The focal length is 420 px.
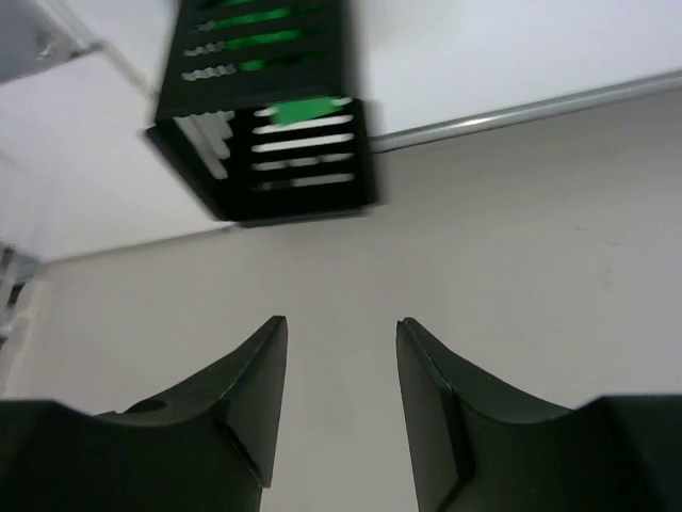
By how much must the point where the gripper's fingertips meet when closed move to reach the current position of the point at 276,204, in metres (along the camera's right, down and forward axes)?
(-0.034, -0.051, 0.066)

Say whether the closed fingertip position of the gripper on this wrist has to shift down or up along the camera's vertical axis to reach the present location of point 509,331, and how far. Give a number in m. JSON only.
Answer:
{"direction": "down", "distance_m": 0.029}

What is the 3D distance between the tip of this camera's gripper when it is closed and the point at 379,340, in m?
0.19

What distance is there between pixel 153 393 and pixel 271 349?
321mm

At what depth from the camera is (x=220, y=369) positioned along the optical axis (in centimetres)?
9.3

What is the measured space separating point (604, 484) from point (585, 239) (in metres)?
0.32

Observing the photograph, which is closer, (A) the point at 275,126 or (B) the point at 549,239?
(A) the point at 275,126

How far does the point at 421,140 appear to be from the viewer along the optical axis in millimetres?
346

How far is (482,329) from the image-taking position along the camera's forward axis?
12.27 inches

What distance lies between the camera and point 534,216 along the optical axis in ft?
1.07

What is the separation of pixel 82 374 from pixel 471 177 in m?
0.41

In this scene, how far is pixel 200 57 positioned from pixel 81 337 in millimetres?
377

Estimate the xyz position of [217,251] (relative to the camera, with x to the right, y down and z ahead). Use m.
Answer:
(-0.128, -0.010, 0.411)

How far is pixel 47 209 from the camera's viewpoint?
0.38 m

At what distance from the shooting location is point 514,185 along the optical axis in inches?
13.42

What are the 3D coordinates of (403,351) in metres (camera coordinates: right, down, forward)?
(0.016, 0.027, 0.126)

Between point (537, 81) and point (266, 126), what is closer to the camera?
point (266, 126)

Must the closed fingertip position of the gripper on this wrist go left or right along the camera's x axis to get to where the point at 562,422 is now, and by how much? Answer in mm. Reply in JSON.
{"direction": "right", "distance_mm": 24}

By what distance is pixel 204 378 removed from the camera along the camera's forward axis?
8.8cm

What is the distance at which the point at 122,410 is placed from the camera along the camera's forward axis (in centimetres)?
37.8

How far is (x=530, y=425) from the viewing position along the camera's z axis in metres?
0.04

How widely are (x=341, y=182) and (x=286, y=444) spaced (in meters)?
0.22

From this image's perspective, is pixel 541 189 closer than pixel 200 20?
No

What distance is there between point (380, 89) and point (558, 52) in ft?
0.35

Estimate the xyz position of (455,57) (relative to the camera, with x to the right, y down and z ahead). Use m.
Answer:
(0.064, -0.122, 0.250)

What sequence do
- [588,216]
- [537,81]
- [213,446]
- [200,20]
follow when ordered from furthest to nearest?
1. [588,216]
2. [537,81]
3. [200,20]
4. [213,446]

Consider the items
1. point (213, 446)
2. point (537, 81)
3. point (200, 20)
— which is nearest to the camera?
point (213, 446)
